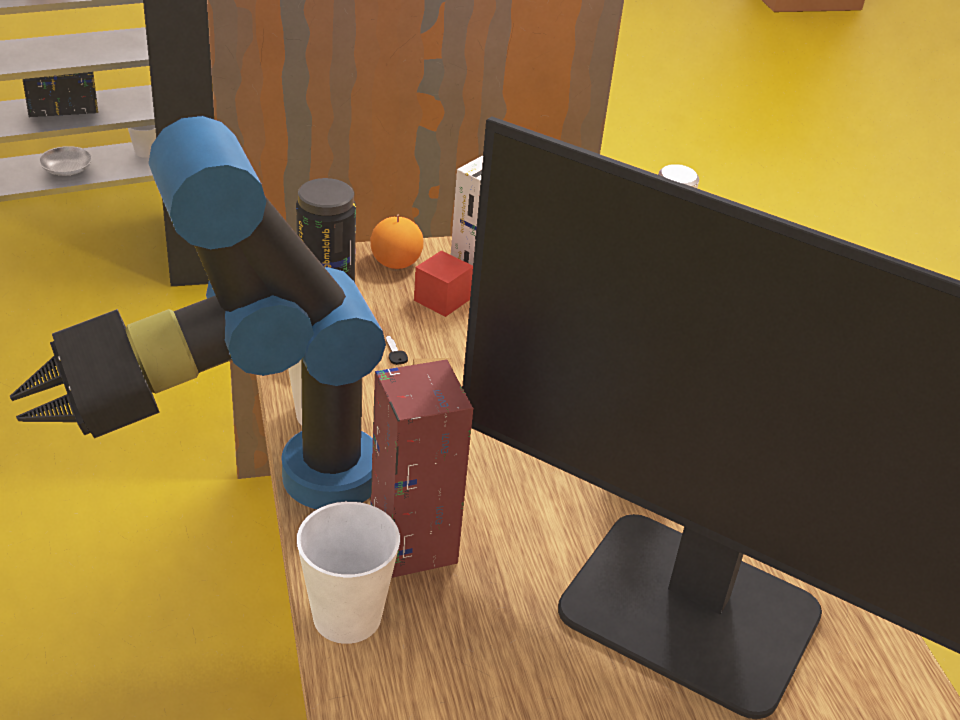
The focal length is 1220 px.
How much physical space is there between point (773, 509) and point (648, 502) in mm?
122

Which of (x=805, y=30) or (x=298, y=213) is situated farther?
(x=805, y=30)

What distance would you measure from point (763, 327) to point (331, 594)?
1.416 feet

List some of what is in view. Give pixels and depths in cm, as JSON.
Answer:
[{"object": "key", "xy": [395, 353], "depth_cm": 144.7}, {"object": "cube", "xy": [443, 283], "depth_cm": 149.1}]

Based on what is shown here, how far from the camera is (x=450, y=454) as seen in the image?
1101mm

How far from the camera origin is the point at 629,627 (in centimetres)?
114.2

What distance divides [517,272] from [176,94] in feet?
5.087

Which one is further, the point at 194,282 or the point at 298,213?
the point at 194,282

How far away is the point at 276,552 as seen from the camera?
2105 millimetres

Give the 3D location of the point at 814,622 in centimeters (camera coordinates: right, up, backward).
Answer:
(31.9, -25.0, -116.4)

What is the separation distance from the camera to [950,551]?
97.5 cm

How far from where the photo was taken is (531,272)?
1056 millimetres

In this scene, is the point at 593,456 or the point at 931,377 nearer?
the point at 931,377

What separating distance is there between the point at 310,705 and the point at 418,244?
679 millimetres

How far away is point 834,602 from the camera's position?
1.199 meters

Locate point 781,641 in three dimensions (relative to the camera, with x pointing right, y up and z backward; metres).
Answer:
(0.282, -0.264, -1.143)

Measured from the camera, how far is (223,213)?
3.233 feet

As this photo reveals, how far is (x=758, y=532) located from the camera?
3.515ft
